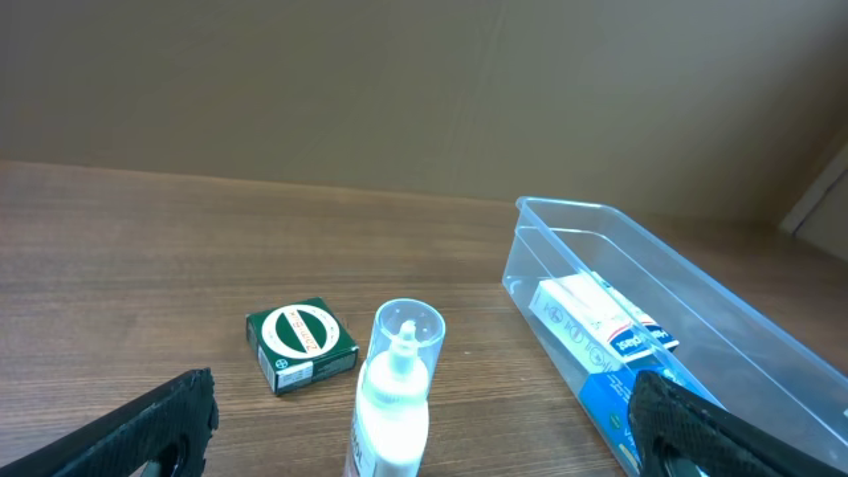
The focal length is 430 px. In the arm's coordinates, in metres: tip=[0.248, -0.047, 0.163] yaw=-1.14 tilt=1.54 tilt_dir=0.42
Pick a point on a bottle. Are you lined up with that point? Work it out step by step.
Bottle: pixel (395, 390)
Going straight down, the gripper lands: below the picture
Error right in the picture: about 0.002 m
Error up in the picture: about 0.057 m
Picture right, in the arm's axes = (cos(yaw), sin(yaw)) = (cos(-1.14), sin(-1.14)) = (0.418, -0.909)
Picture up, in the arm's axes = (-sin(yaw), cos(yaw)) = (0.909, 0.418)
Move = error right * picture right + error up * picture up = 0.002 * (0.418, -0.909) + 0.057 * (0.909, 0.418) = (0.053, 0.022) m
New position = tip + move = (0.248, -0.047) + (0.053, 0.022) = (0.301, -0.025) m
Length of the move = sqrt(0.053^2 + 0.022^2) = 0.057 m
Lined up (within 0.02 m)? 0.057 >= 0.02, so no
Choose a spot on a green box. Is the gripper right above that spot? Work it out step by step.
Green box: pixel (302, 347)
Going straight down, the gripper lands: below the picture
Error right in the picture: about -0.056 m
Error up in the picture: about 0.166 m
Picture right, in the arm's axes = (cos(yaw), sin(yaw)) = (cos(-1.14), sin(-1.14)) = (0.418, -0.909)
Picture up, in the arm's axes = (-sin(yaw), cos(yaw)) = (0.909, 0.418)
Move = error right * picture right + error up * picture up = -0.056 * (0.418, -0.909) + 0.166 * (0.909, 0.418) = (0.127, 0.120) m
New position = tip + move = (0.248, -0.047) + (0.127, 0.120) = (0.375, 0.073) m
Length of the move = sqrt(0.127^2 + 0.120^2) = 0.175 m
Lined up (within 0.02 m)? 0.175 >= 0.02, so no
